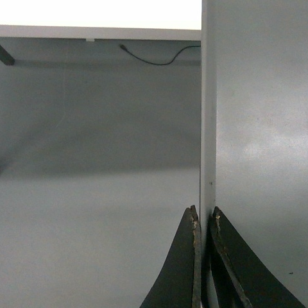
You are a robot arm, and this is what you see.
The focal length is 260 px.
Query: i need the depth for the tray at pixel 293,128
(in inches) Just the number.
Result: 4.4
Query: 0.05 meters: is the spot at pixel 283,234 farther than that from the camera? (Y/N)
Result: Y.
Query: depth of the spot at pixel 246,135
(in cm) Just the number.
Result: 11.0
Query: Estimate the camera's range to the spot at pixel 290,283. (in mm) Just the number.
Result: 93
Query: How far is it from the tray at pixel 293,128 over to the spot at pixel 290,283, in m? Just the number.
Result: 0.064
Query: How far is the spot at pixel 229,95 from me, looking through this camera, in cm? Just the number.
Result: 11.5
